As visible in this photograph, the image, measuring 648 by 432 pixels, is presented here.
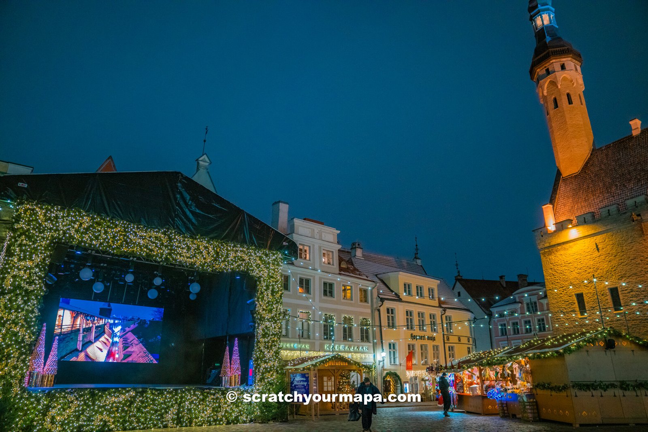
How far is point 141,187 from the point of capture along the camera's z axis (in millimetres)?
13453

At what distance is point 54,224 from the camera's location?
1180cm

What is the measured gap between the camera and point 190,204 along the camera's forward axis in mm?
14359

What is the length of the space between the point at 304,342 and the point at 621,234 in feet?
55.4

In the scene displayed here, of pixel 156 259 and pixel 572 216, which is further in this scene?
pixel 572 216

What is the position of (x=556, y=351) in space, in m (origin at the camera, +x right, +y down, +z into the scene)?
(7.71, 4.49, 13.73)

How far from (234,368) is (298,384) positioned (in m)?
2.94

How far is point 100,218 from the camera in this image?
12.6 metres

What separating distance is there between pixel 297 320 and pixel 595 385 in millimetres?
15186

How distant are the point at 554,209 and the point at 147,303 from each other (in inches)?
851

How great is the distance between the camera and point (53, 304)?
17.0 m

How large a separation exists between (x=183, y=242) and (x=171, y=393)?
15.5ft

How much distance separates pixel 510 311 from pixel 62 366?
111 feet

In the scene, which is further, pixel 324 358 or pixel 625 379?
pixel 324 358

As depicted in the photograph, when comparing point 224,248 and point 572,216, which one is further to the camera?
point 572,216

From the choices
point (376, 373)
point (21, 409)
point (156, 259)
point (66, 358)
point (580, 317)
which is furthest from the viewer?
point (376, 373)

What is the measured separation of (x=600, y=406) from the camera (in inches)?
519

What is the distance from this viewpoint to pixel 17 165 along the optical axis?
13.3m

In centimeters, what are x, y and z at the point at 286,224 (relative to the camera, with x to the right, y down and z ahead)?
(-229, 52, 2531)

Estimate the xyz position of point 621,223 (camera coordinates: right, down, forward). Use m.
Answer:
(13.29, 0.33, 18.48)

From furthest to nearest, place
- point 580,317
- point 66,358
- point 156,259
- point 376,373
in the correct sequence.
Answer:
point 376,373
point 580,317
point 66,358
point 156,259

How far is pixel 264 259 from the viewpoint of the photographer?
51.7 feet

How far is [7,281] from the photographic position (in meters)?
10.8
